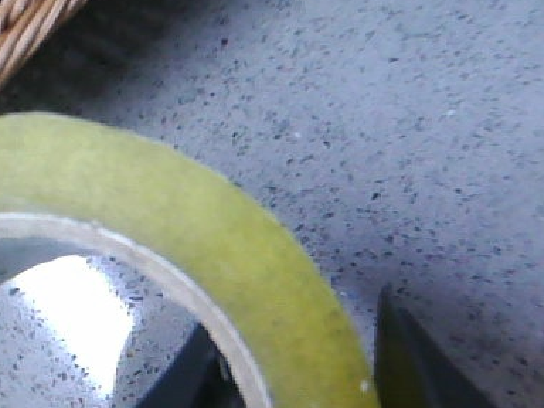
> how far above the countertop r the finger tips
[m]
0.126 metres
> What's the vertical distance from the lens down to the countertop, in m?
0.247 metres
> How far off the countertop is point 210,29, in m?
0.000 metres
